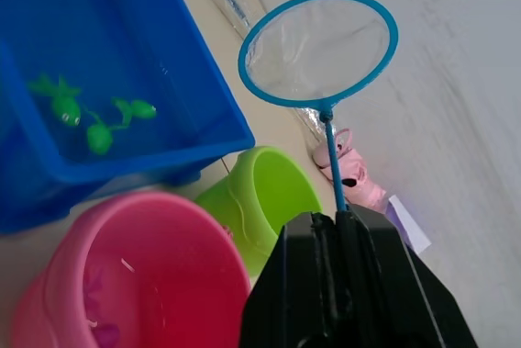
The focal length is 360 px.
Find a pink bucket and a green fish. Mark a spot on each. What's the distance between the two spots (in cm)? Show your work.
Pink bucket: pixel (127, 327), depth: about 22.2 cm
Green fish: pixel (64, 105), depth: about 25.3 cm
Gap across the image: about 15.8 cm
Depth gap = 25.3 - 22.2 = 3.1 cm
Distance = sqrt(gap across the image^2 + depth gap^2) = sqrt(15.8^2 + 3.1^2) = 16.1 cm
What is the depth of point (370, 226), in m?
0.07
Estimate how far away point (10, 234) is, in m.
0.20
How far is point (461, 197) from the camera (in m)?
0.73
